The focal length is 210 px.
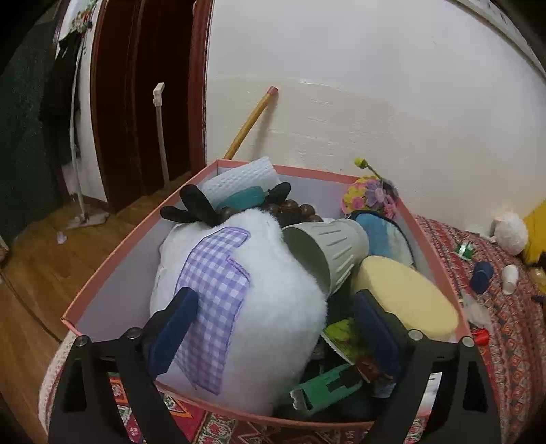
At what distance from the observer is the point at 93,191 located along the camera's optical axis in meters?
1.19

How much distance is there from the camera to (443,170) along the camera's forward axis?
19.52 inches

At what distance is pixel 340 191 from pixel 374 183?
0.07 meters

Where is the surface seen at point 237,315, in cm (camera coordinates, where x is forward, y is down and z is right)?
(10.0, 4.3, -1.8)

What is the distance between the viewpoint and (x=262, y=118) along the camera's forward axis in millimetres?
609

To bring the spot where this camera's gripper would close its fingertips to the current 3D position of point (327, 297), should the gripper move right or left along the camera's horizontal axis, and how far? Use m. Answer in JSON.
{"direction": "right", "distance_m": 0.033}

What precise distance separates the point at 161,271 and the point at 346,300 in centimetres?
15.2

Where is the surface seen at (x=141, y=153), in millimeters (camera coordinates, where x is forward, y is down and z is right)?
(1216, -547, -932)

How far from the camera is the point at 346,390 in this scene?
0.09 meters

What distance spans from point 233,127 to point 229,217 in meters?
0.60

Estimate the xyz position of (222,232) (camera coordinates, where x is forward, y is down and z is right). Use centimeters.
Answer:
(14.5, 0.1, -3.5)

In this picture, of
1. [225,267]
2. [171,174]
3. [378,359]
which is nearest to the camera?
[378,359]

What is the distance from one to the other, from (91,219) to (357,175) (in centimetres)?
165.7

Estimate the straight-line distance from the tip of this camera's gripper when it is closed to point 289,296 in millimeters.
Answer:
29

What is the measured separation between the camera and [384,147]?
21.29 inches

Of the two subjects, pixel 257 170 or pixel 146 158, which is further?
pixel 146 158

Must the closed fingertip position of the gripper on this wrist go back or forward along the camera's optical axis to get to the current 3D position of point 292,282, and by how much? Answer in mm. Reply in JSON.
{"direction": "back", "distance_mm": 22}

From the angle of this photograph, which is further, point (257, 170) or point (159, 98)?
point (159, 98)

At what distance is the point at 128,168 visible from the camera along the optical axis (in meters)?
1.17

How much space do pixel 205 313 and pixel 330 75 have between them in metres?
0.65

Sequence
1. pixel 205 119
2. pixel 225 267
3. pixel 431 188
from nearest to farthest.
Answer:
pixel 225 267 < pixel 431 188 < pixel 205 119

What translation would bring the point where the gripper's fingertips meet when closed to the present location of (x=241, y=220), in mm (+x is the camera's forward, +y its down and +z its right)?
(20, -42, -22)

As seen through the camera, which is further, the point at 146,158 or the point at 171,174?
the point at 171,174

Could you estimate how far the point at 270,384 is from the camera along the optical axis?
0.09m

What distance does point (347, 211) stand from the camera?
11.37 inches

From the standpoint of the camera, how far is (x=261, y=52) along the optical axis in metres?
0.48

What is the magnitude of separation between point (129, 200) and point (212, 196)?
1.37 m
